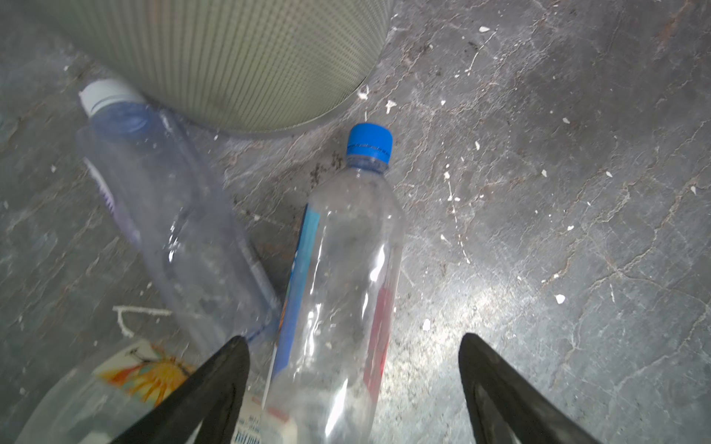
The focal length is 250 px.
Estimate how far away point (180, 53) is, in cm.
11.0
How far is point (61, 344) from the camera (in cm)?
17.7
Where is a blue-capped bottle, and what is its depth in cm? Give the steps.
Pixel: (346, 269)
Opposite edges: (290, 278), (394, 298)
Size in pixels = sqrt((394 - 290)^2 + (298 - 278)^2) = 106 px
Physical size ≈ 5.9 cm
Depth = focal length * physical size / size in pixels = 250 * 5.9 / 106 = 13.9 cm
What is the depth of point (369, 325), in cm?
13.4
